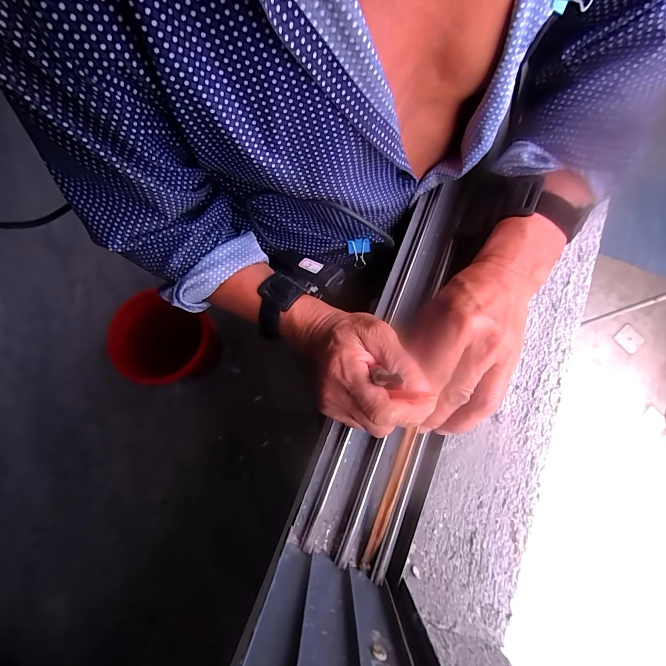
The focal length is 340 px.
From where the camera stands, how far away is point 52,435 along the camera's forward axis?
4.158ft

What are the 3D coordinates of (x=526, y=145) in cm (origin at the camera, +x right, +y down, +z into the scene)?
(16.2, -15.6, 28.1)

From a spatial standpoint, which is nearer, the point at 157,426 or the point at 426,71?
the point at 426,71

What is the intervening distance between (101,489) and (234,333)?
756 millimetres

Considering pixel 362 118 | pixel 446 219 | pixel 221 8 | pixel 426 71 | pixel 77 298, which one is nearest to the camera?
pixel 221 8

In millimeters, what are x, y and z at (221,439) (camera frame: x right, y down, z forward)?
(-426, 404, 1286)

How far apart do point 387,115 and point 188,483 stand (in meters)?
1.372

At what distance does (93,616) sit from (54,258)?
56.02 inches

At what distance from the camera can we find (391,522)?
0.297 meters

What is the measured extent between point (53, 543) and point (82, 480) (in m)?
0.211

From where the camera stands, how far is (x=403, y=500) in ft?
0.986

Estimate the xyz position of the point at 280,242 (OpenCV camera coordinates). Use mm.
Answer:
(-60, -104, 387)

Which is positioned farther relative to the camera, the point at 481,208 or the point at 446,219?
the point at 446,219

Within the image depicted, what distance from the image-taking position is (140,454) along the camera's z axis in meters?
1.265

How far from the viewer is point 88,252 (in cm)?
151.5

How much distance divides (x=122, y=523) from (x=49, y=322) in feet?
3.033

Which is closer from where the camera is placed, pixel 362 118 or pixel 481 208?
pixel 362 118

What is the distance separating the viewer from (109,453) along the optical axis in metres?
1.255

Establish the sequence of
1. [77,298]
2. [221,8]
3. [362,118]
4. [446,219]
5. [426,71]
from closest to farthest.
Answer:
[221,8] → [362,118] → [426,71] → [446,219] → [77,298]

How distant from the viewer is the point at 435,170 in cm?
34.2

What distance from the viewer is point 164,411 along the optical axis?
1.291m

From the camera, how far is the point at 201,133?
20.7cm

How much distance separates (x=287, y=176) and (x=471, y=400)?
8.60 inches
